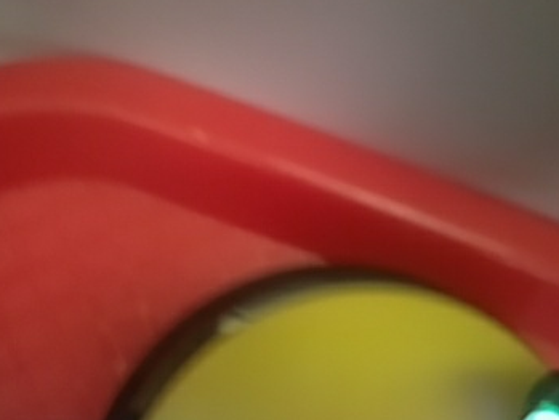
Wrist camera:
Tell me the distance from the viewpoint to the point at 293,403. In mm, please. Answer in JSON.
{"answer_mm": 63}
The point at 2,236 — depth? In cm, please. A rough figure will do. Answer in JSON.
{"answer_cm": 10}
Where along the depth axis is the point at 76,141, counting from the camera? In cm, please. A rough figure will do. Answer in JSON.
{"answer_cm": 11}
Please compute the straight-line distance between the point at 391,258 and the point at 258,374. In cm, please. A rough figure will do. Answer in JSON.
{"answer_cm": 5}
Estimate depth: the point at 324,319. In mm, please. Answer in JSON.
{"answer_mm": 68}
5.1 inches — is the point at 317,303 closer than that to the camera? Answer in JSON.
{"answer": true}
